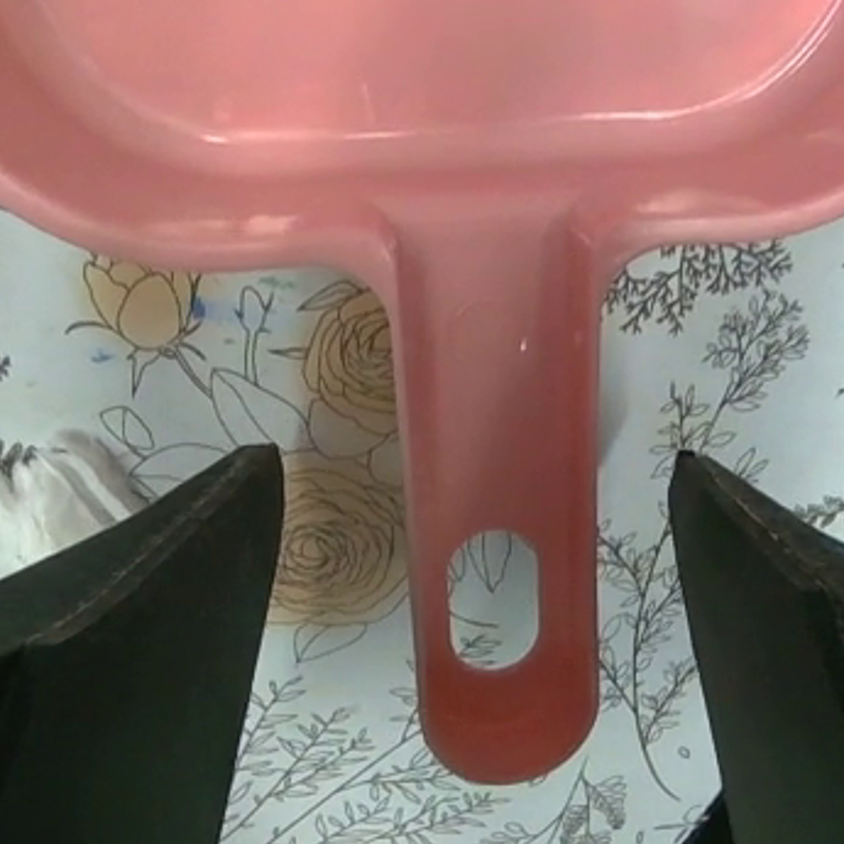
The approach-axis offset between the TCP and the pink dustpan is 1.6 in.
